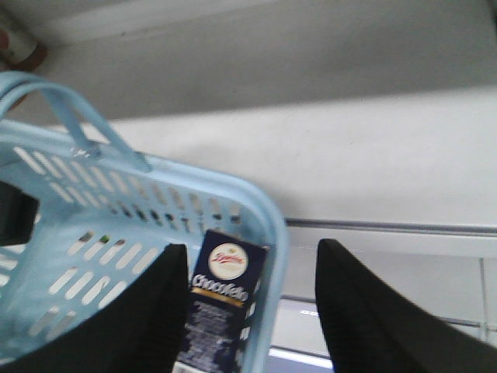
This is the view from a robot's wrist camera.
Suppose two grippers wait at opposite side edges of the image. Which one, left or right, has the shorter reach to the handle at (16,85)?
A: right
B: left
B
Does a leftward nudge carry the basket at (116,203) toward the centre or away from the centre of the image?
A: away from the centre
B: toward the centre
A
